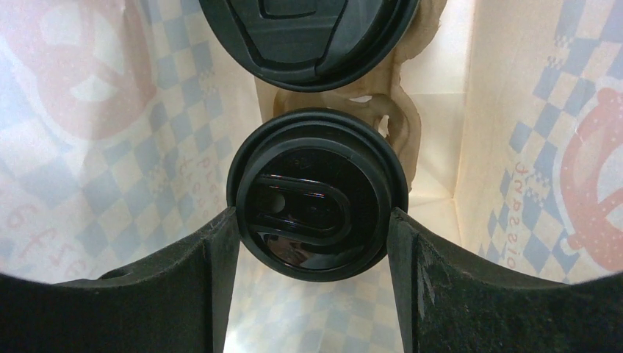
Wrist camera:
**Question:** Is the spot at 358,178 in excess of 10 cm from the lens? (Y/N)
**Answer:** Y

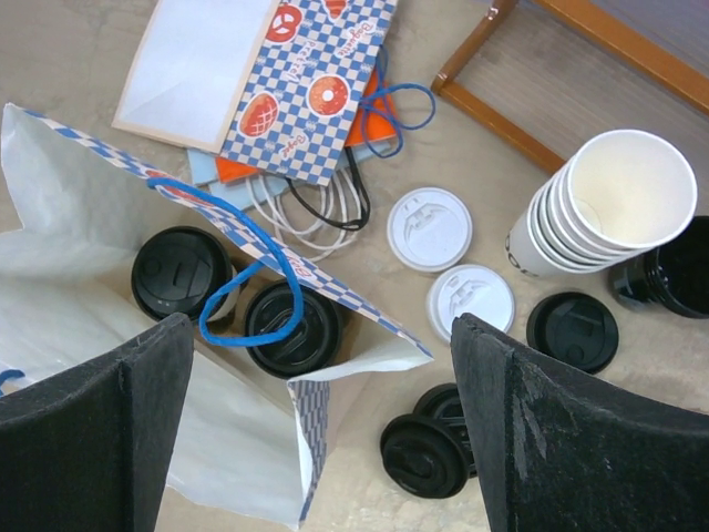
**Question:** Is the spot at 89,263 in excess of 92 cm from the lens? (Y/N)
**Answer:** N

